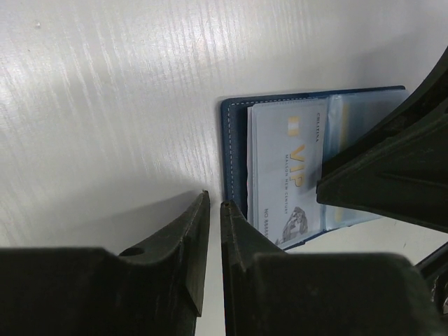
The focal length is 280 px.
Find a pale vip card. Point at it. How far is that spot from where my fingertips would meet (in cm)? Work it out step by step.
Where the fingertips would meet: pixel (214, 206), depth ≈ 14.9 cm
Pale vip card: pixel (288, 129), depth ≈ 16.3 cm
Forward = object depth - fingertip depth = 16.3 - 14.9 = 1.4 cm
Right of the fingertips ≈ 4.4 cm
Down from the fingertips ≈ -4.4 cm
Distance = √(forward² + right² + down²) = √(1.4² + 4.4² + (-4.4)²) = 6.4 cm
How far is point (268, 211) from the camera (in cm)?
16.7
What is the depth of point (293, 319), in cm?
2.8
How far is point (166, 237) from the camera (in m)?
0.088
